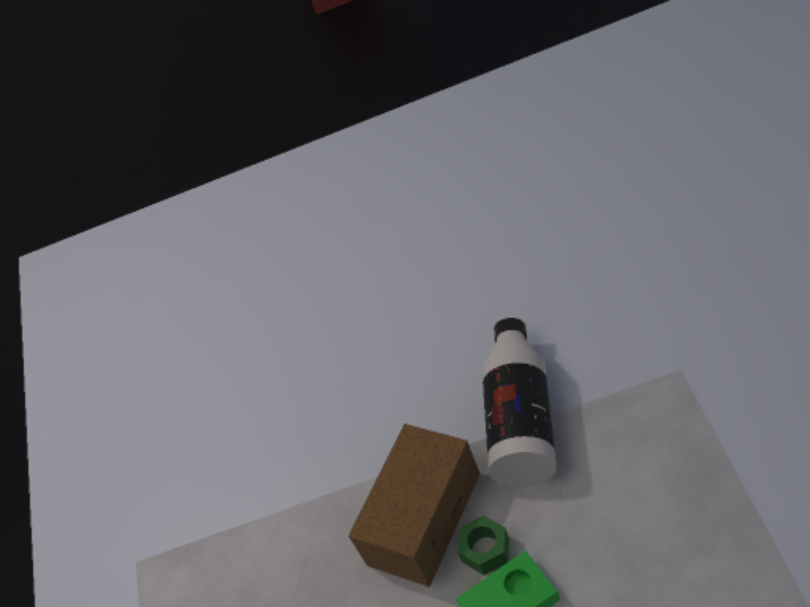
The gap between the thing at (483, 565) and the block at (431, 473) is 1 cm.
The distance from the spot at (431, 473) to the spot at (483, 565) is 8 cm.
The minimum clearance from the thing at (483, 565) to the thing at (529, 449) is 3 cm.
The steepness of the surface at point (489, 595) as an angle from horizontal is 0 degrees.
